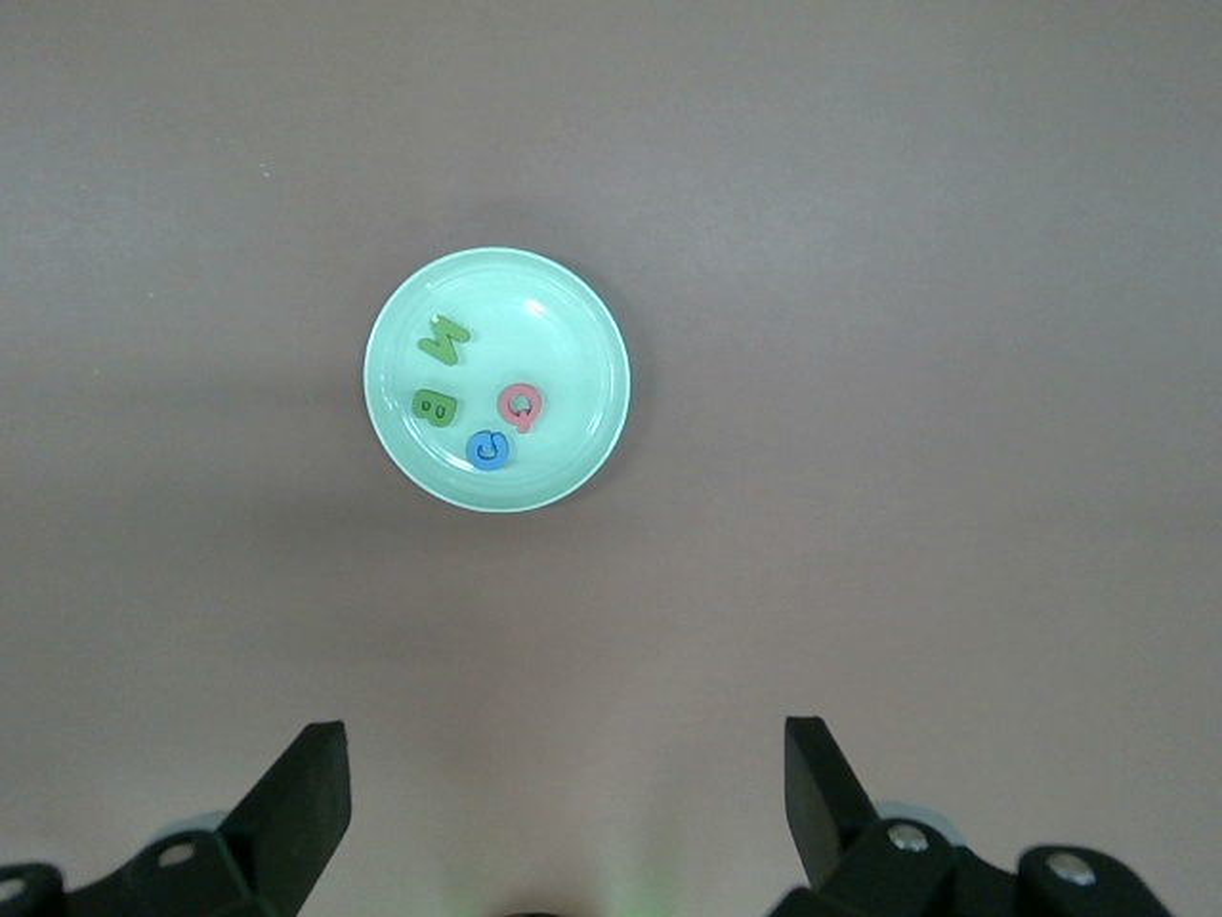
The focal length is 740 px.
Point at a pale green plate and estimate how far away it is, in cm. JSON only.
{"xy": [493, 358], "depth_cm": 57.1}
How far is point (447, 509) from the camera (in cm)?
59.9
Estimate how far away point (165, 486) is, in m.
0.592
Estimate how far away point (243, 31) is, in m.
0.521
